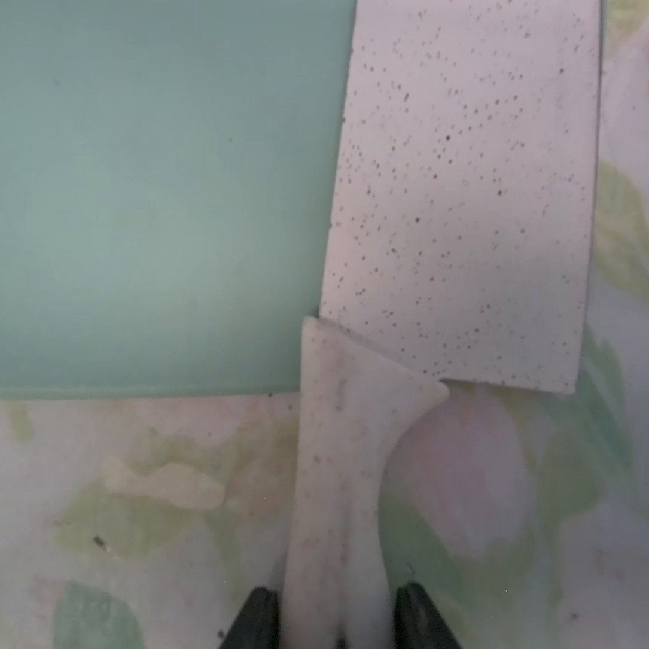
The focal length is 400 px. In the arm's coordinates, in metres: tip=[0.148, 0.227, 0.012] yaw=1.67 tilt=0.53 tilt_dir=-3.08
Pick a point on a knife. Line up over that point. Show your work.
Knife: at (462, 188)
Where the gripper would land: (321, 595)
Gap right in the picture ≈ 0.037 m
Gap up in the picture ≈ 0.095 m
Picture right, in the arm's axes = (cos(yaw), sin(yaw)) = (cos(1.67), sin(1.67)) = (-0.099, 0.995)
Picture up, in the arm's axes = (-sin(yaw), cos(yaw)) = (-0.995, -0.099)
Move = gap right × picture right + gap up × picture up = 0.037 × (-0.099, 0.995) + 0.095 × (-0.995, -0.099) = (-0.098, 0.027) m
Target = tip + move = (0.148, 0.227) + (-0.098, 0.027) = (0.050, 0.254) m
Distance to move = √((-0.098)² + 0.027²) = 0.102 m
Already lined up (within 0.02 m)? 0.102 ≥ 0.02, so no
